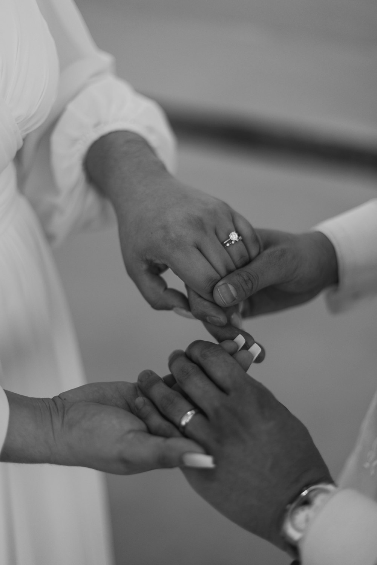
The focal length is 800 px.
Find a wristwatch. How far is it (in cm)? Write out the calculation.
Position in the image: (304, 512)
Endpoints: (286, 541), (324, 482)
Size in pixels = √((324 - 286)² + (541 - 482)²) = 70 px
Physical size ≈ 5.0 cm
Distance from the camera = focal length · physical size / size in pixels = 800 · 5.0 / 70 = 57.1 cm
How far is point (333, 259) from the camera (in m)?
0.795
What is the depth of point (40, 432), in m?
0.592
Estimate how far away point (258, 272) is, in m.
0.713
